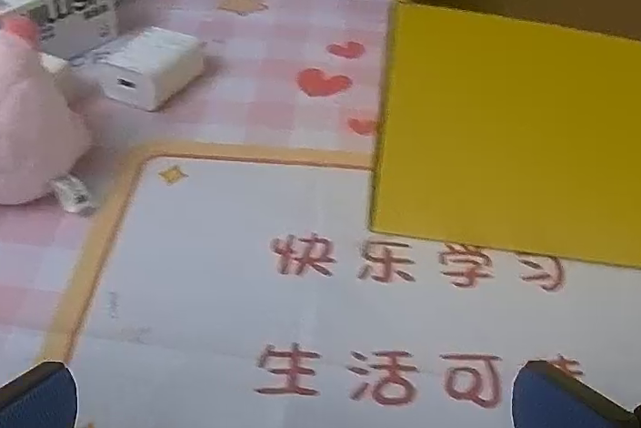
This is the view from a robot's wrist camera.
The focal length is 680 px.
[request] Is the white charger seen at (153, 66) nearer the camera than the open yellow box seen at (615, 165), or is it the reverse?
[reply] In the depth comparison of the white charger seen at (153, 66) and the open yellow box seen at (615, 165), the closer one is the open yellow box.
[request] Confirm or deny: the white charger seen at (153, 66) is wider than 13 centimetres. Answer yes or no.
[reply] no
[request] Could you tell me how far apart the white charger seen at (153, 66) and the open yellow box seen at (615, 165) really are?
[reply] Measured point to point, the white charger seen at (153, 66) and the open yellow box seen at (615, 165) are 0.26 metres apart.
